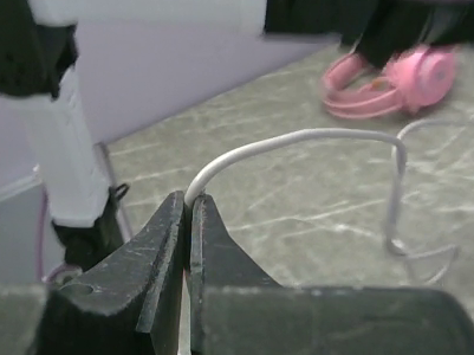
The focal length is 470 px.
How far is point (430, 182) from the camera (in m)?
0.647
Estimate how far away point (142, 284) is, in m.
0.077
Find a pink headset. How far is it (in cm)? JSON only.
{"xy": [414, 82], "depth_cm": 70.0}
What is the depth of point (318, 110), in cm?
81.3
